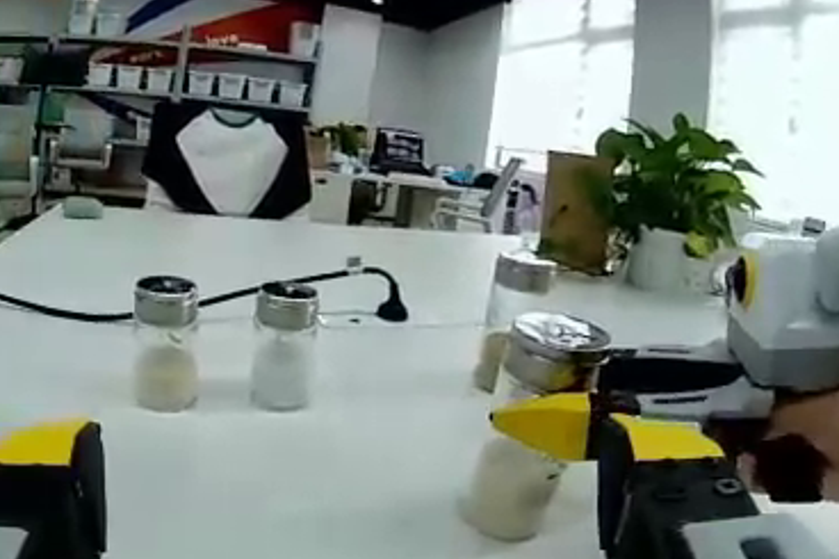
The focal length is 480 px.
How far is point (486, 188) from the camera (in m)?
3.354
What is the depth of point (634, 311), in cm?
67.5
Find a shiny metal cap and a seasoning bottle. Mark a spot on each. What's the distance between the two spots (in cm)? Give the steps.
Shiny metal cap: pixel (165, 300), depth ≈ 28.8 cm
Seasoning bottle: pixel (286, 311), depth ≈ 31.7 cm
Gap in the image plane ≈ 7.6 cm
Depth gap = 31.7 - 28.8 = 2.9 cm
Total distance = √(gap in the image plane² + depth gap²) = √(7.6² + 2.9²) = 8.1 cm
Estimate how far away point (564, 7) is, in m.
3.285
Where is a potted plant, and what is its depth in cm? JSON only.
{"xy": [671, 192], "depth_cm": 77.3}
